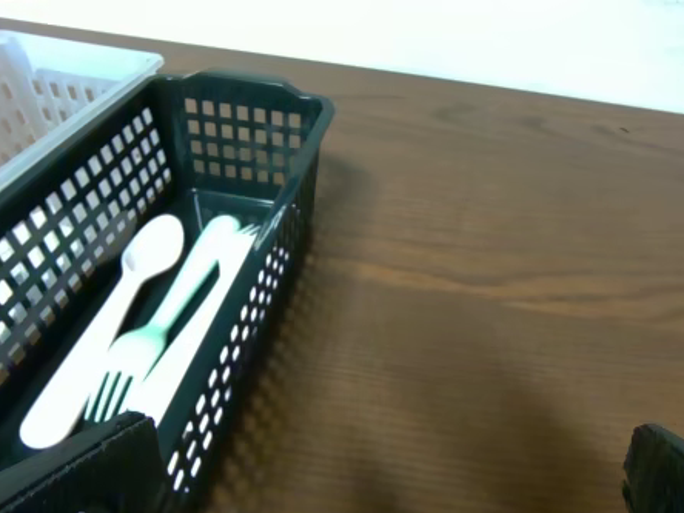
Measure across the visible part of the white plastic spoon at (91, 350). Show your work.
Actual span ≈ 15.8 cm
Edges: (31, 448), (174, 217)
Span in the image = √((174 - 31)² + (448 - 217)²) = 272 px
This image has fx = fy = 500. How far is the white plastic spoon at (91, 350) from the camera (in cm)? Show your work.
Distance = focal length × actual span / span in the image = 500 × 15.8 / 272 = 29.0 cm
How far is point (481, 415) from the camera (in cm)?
26.6
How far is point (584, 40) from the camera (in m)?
0.526
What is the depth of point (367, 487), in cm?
23.3
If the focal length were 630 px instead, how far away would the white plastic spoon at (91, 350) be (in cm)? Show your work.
Distance = focal length × actual span / span in the image = 630 × 15.8 / 272 = 36.6 cm
